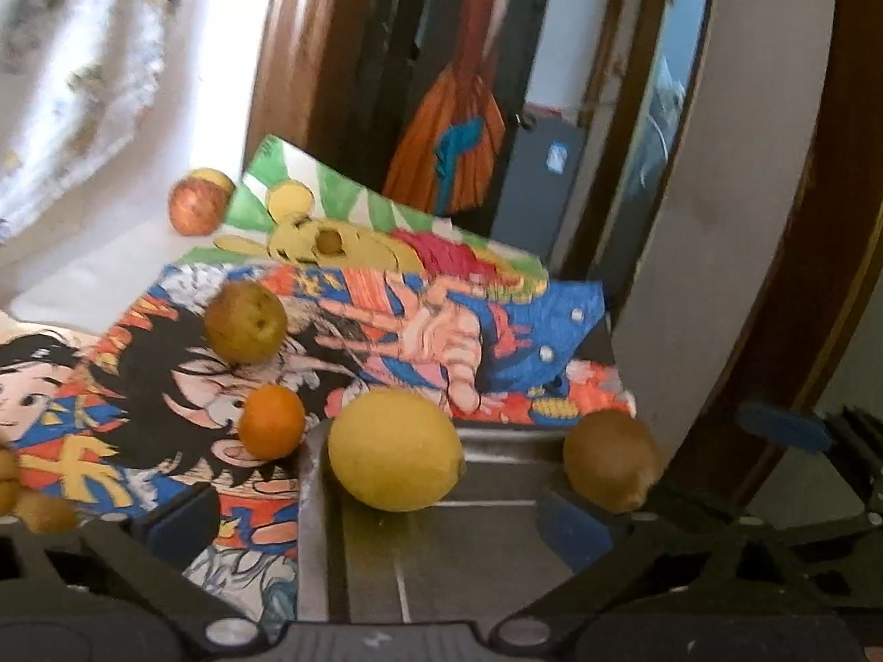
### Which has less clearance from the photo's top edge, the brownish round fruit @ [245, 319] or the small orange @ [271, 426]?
the brownish round fruit

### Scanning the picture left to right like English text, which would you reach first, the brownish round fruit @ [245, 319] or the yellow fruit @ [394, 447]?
the brownish round fruit

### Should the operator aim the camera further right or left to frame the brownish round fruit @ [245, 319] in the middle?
left

